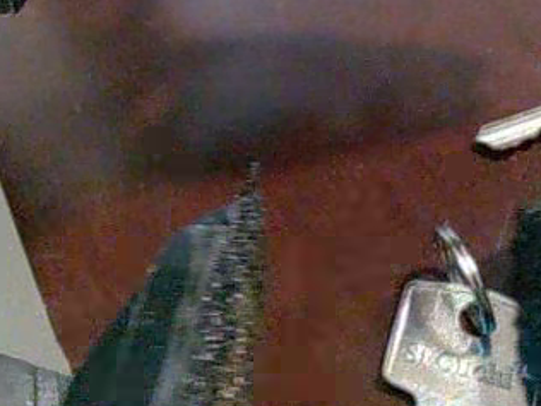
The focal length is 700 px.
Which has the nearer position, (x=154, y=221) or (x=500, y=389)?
(x=500, y=389)

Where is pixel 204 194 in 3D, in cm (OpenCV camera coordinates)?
(-1.4, -0.2, 15.1)

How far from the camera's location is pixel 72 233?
15.8 centimetres

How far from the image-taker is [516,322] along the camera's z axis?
0.113 metres

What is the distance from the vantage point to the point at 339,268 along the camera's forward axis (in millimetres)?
131

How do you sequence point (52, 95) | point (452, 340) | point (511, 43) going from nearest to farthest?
point (452, 340) < point (511, 43) < point (52, 95)

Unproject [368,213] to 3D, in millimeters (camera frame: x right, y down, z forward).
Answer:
(19, 2, 135)

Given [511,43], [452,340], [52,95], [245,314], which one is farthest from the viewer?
[52,95]

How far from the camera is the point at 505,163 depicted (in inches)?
5.15

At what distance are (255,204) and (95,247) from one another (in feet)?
0.212

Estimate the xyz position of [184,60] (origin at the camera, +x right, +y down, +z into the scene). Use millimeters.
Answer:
(-21, -36, 174)

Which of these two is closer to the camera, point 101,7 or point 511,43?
point 511,43

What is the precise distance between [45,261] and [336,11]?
3.46 inches

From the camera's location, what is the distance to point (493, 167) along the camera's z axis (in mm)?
131

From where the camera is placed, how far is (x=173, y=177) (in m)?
0.157

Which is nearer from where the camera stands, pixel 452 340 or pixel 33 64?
pixel 452 340

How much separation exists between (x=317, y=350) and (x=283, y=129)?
0.052 m

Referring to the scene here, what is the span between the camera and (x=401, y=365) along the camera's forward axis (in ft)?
0.379

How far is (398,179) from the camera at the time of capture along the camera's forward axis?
0.137 m

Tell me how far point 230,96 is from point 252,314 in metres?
0.081

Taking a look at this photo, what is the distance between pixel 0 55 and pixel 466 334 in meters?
0.149

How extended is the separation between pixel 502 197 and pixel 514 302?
22 mm

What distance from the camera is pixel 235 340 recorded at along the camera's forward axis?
0.083 m
